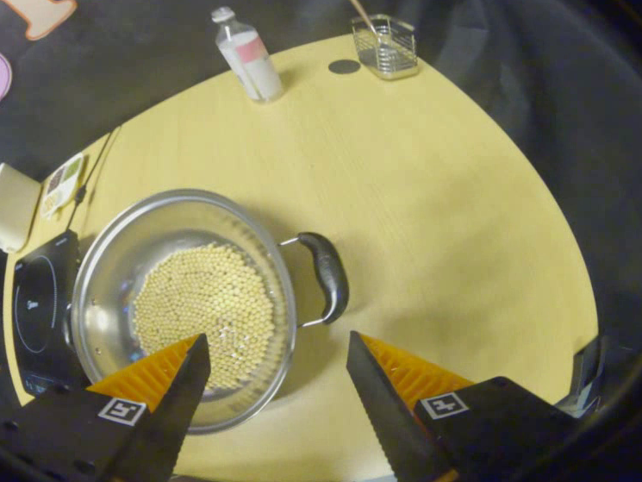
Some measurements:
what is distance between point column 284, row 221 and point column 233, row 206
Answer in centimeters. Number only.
8.0

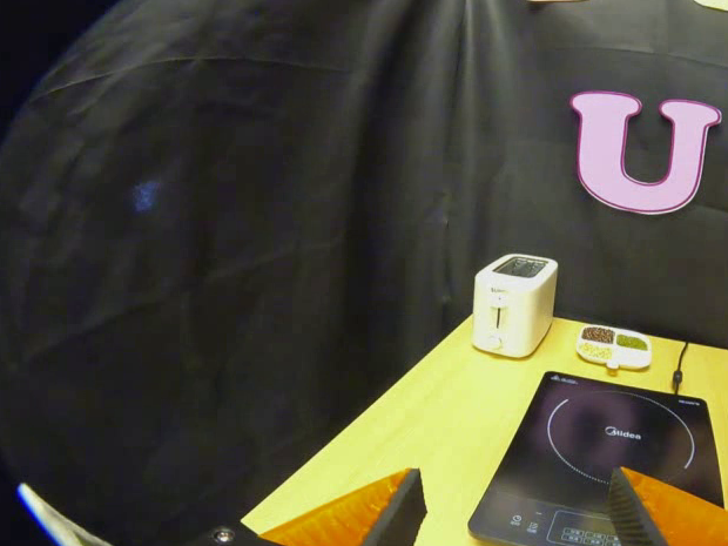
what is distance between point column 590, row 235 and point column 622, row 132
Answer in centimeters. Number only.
26.9

